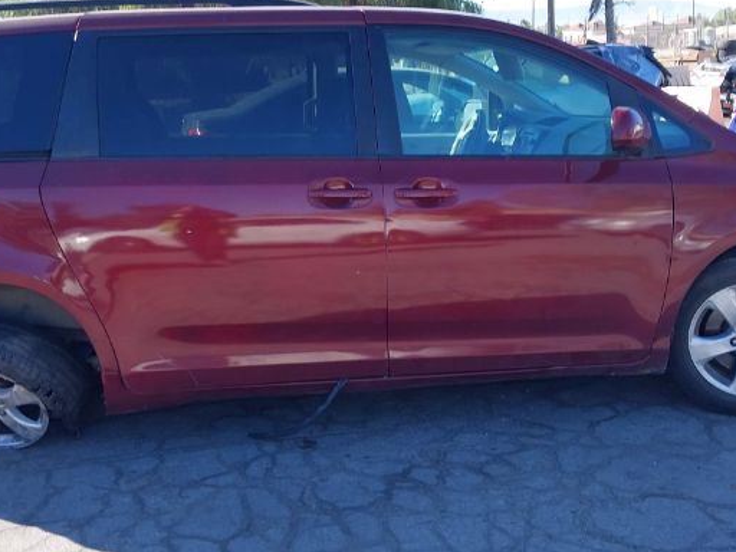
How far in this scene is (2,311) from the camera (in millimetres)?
4036

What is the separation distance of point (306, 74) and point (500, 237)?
1021 mm

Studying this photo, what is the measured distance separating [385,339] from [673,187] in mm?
1318

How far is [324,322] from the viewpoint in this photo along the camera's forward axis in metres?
3.97

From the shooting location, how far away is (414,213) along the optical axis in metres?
3.89

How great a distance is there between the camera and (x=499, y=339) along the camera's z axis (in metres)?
4.10

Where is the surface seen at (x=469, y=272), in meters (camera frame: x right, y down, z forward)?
(0.40, -0.02, 3.98)

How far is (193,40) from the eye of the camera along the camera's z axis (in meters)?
3.97

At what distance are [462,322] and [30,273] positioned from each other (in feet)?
5.64

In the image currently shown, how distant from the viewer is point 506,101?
13.9ft

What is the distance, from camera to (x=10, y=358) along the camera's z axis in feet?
13.0

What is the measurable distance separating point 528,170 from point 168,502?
1.90 m

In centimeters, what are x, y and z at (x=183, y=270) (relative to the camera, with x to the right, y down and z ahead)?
(-72, -2, 384)

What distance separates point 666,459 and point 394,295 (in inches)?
48.5

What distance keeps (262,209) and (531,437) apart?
148 cm

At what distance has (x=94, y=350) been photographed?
4085mm

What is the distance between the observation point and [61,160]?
383 cm

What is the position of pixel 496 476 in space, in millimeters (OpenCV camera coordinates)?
(488, 762, 3865)
